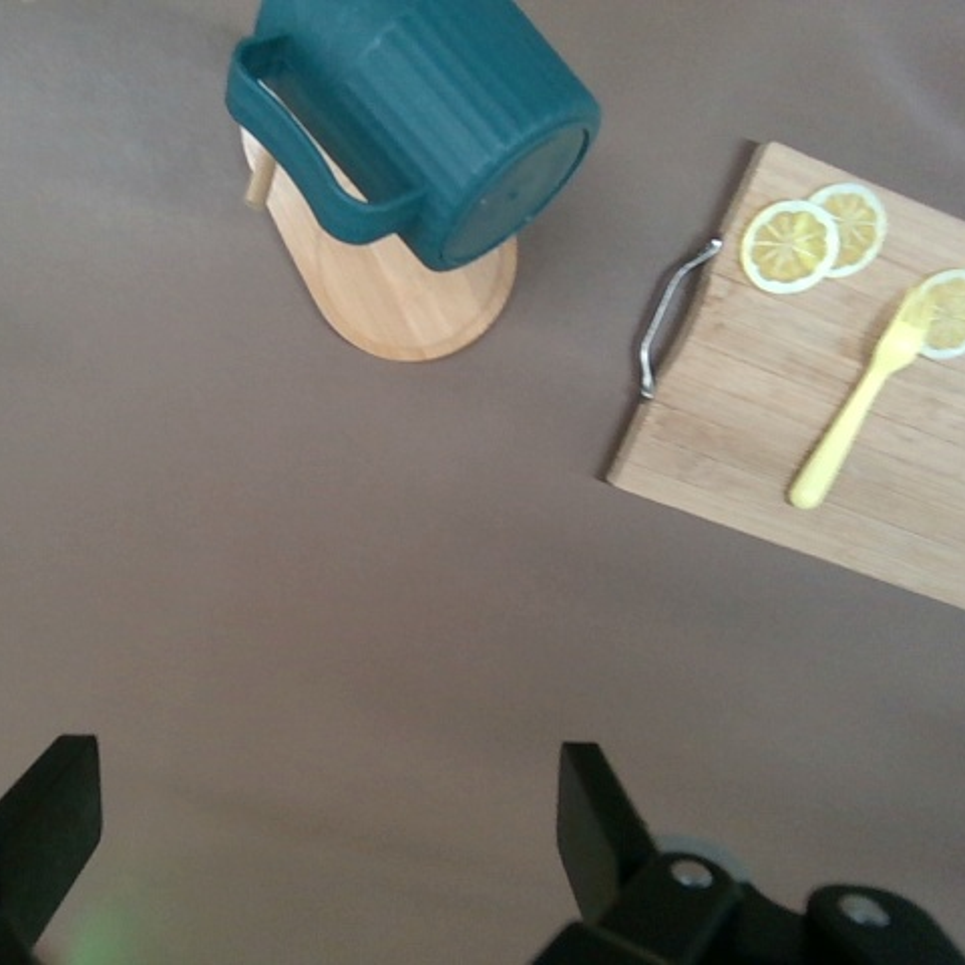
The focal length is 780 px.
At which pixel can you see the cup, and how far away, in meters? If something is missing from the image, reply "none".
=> (437,111), 0.235 metres
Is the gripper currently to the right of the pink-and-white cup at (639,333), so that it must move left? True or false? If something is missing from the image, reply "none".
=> none
